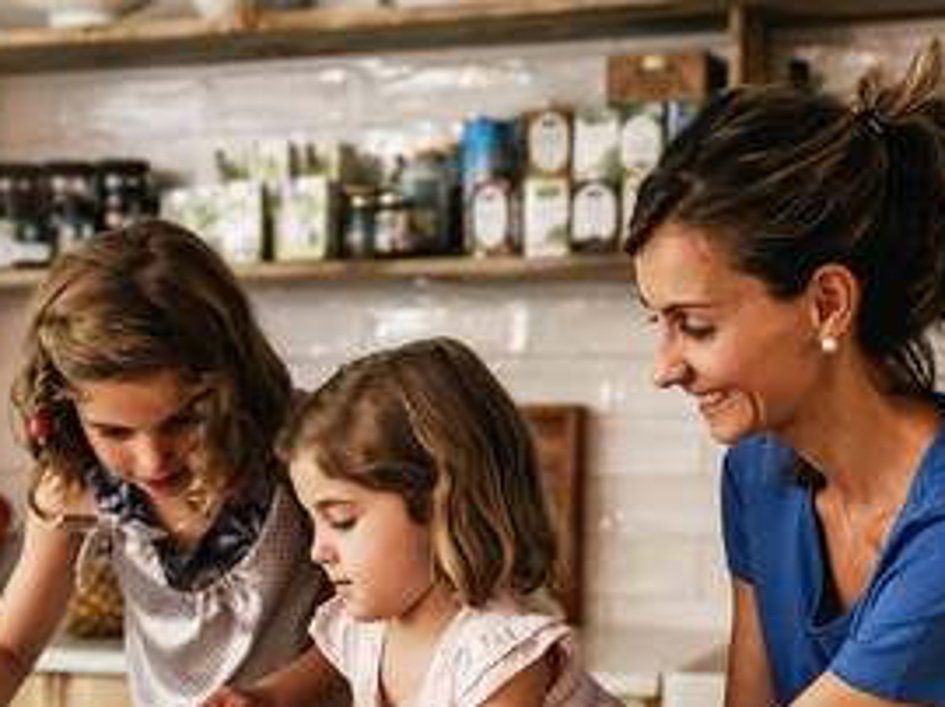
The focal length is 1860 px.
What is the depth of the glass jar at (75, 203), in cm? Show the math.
Opposite edges: (53, 162), (58, 257)
Actual size ≈ 21.6 cm
Size in the image = √((58 − 53)² + (257 − 162)²) = 95 px
Distance = focal length × actual size / size in the image = 1860 × 21.6 / 95 = 422.9 cm
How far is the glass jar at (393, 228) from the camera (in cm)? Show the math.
Opposite edges: (390, 191), (390, 257)
Actual size ≈ 14.1 cm
Size in the image = 257 − 191 = 66 px
Distance = focal length × actual size / size in the image = 1860 × 14.1 / 66 = 397.4 cm
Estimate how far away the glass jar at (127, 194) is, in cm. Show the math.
Opposite edges: (121, 159), (121, 227)
Actual size ≈ 15.4 cm
Size in the image = 227 − 159 = 68 px
Distance = focal length × actual size / size in the image = 1860 × 15.4 / 68 = 421.2 cm
